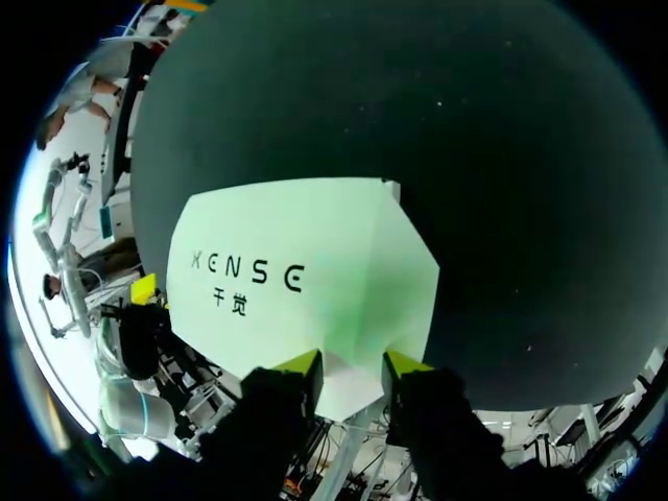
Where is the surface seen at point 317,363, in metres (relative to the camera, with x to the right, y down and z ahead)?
(-0.014, 0.044, 0.092)

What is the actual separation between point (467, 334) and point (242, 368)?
0.178 meters

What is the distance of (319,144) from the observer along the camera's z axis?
0.501 feet

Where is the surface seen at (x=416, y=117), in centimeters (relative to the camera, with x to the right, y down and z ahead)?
(4.7, -10.5, 12.1)

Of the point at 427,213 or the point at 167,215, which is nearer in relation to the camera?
the point at 427,213

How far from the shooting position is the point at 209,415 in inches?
106.80

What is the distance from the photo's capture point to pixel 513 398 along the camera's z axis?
0.518 ft

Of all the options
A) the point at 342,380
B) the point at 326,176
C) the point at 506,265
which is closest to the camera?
the point at 342,380

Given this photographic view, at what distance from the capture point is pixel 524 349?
140 millimetres

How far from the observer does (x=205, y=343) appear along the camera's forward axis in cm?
14.9

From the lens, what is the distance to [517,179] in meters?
0.108

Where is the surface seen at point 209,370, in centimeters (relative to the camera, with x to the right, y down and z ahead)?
(-176.3, 128.8, 212.3)

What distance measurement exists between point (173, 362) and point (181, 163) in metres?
2.883

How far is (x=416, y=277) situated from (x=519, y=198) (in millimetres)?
97

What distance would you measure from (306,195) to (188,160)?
24.8cm

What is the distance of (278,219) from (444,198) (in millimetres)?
110

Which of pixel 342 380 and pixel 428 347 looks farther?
pixel 428 347

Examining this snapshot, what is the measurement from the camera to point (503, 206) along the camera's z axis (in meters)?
0.119

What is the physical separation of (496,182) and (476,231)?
0.126ft

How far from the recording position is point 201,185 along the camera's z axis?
0.219 metres

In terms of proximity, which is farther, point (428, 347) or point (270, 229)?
point (428, 347)

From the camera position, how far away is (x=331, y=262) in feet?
0.367

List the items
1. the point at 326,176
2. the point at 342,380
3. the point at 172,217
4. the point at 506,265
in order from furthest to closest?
the point at 172,217
the point at 326,176
the point at 506,265
the point at 342,380
